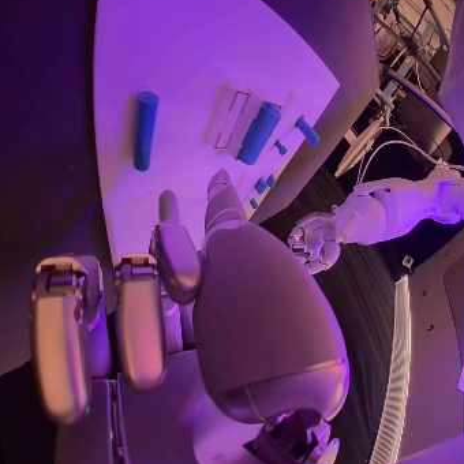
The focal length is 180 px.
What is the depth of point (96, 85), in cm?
8.4
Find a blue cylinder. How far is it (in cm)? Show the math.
Position in the image: (146, 115)
Edge pixels: (143, 171), (148, 92)
Span in pixels = sqrt((148 - 143)^2 + (171 - 92)^2) = 79 px
Real span: about 5.1 cm
Depth = focal length * real span / span in pixels = 180 * 5.1 / 79 = 11.6 cm
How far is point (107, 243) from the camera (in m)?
0.21
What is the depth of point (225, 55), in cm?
11.9
